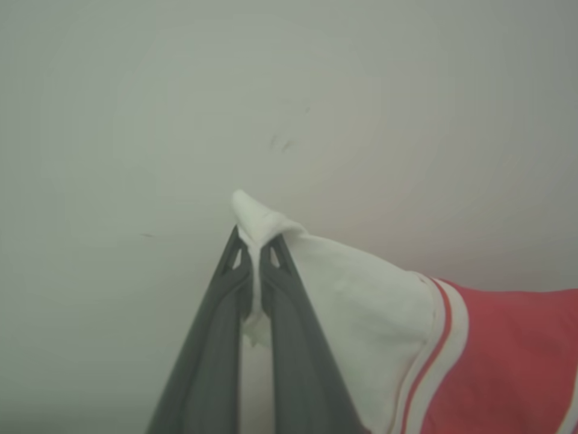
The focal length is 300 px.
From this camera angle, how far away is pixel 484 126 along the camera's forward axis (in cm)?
25.8

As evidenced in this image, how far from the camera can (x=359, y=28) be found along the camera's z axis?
218 mm

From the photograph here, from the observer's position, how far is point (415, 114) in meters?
0.25

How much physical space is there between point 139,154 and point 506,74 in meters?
0.31

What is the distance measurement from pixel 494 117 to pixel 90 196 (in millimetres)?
361

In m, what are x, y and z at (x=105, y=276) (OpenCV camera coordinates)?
(-0.185, 0.060, 0.283)

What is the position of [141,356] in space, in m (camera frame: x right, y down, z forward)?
(-0.170, 0.162, 0.330)

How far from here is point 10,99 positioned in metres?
0.21

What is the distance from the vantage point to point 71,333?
1.019 feet

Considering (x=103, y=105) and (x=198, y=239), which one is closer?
(x=103, y=105)

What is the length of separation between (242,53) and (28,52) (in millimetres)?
165

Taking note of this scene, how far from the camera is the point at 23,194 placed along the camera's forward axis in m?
0.24

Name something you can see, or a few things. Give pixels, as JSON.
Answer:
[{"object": "garment", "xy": [518, 355]}]

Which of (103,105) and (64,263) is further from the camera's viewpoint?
(64,263)

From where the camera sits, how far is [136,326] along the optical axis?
1.021 feet

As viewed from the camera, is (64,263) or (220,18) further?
(64,263)

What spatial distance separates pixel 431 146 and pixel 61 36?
310 mm

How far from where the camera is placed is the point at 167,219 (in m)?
0.26
